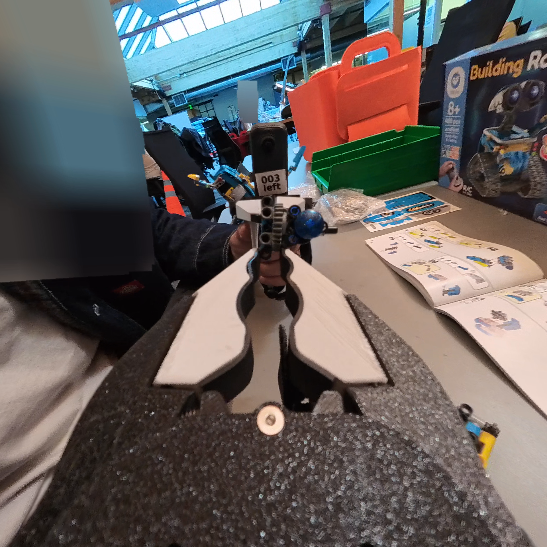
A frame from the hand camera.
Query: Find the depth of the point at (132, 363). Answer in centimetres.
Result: ~6.8 centimetres
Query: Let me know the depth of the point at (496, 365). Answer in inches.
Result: ~8.2 inches
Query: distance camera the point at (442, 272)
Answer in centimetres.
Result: ~28.7 centimetres
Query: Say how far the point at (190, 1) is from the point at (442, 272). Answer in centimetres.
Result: ~694.7 centimetres
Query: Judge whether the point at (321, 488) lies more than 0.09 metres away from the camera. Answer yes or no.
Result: no
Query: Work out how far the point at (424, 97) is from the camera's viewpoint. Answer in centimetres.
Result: ~112.2 centimetres
